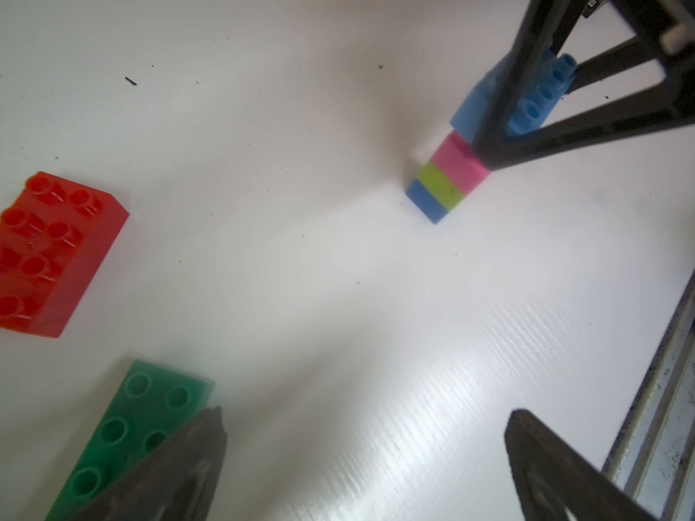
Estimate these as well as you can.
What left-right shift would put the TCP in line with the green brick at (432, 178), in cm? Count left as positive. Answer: -4
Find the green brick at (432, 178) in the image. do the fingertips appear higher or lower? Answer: lower
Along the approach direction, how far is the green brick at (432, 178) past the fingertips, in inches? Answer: 5
